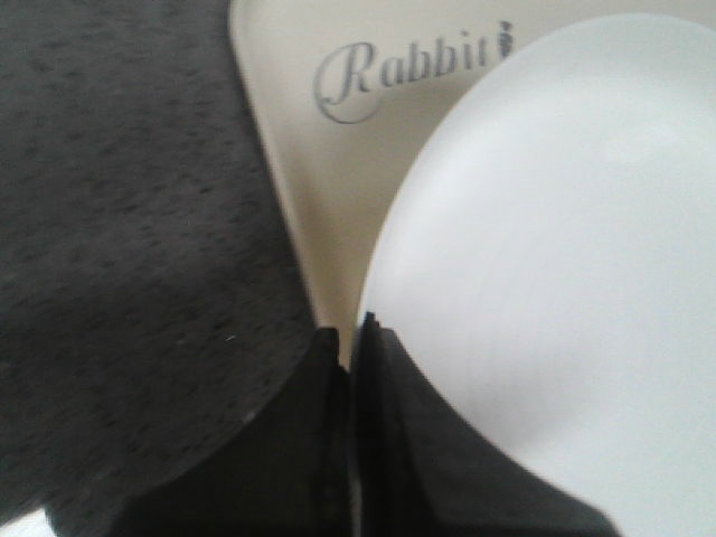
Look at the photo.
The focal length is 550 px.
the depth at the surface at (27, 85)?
Maybe 7.3 inches.
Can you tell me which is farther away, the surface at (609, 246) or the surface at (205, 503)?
Probably the surface at (609, 246).
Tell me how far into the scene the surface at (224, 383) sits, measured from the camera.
The camera is 7.5 inches from the surface at (224, 383).
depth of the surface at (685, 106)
7.2 inches or so.
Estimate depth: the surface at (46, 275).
7.0 inches, roughly.
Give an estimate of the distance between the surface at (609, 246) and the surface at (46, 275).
My estimate is 7.1 inches.
